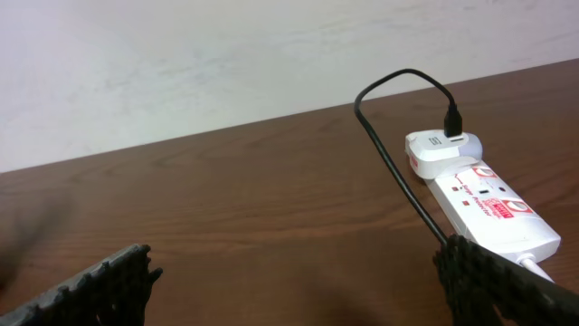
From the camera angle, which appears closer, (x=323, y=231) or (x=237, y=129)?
(x=323, y=231)

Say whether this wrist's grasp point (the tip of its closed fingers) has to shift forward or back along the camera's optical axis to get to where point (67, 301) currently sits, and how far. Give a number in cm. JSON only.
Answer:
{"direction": "back", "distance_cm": 3.2}

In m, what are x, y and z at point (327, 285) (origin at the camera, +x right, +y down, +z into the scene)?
(0.037, 0.115, 0.270)

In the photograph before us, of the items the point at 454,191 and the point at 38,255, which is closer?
the point at 454,191

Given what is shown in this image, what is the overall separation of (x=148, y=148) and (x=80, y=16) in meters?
0.27

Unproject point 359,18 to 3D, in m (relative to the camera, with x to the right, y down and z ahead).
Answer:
(0.131, -0.258, 0.526)

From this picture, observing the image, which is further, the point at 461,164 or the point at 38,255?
the point at 38,255

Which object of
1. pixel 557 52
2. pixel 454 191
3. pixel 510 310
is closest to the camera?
pixel 510 310

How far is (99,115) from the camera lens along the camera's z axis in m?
0.63

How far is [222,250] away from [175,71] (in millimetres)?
393

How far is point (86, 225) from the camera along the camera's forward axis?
0.45 metres

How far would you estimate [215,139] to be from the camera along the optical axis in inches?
23.79

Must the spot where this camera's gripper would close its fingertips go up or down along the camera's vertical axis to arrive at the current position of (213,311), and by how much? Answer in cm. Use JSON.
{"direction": "down", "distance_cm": 10.6}

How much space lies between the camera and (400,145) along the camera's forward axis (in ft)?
1.42

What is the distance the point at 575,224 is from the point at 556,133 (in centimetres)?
16.5

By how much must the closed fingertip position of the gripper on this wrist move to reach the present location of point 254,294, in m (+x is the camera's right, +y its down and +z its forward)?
(-0.030, 0.092, 0.185)

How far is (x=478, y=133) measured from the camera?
0.41m

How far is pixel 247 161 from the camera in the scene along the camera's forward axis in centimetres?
49.7

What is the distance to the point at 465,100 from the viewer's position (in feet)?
1.65

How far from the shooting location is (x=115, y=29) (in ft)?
1.76

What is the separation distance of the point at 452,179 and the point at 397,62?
0.33 m

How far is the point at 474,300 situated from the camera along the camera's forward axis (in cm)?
7.8

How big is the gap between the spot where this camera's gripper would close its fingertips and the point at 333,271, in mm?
205

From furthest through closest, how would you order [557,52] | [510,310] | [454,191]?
[557,52]
[454,191]
[510,310]

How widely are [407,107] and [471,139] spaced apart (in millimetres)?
229

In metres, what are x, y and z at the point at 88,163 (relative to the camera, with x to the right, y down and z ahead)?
(-0.453, 0.004, 0.664)

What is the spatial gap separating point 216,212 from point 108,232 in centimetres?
16.8
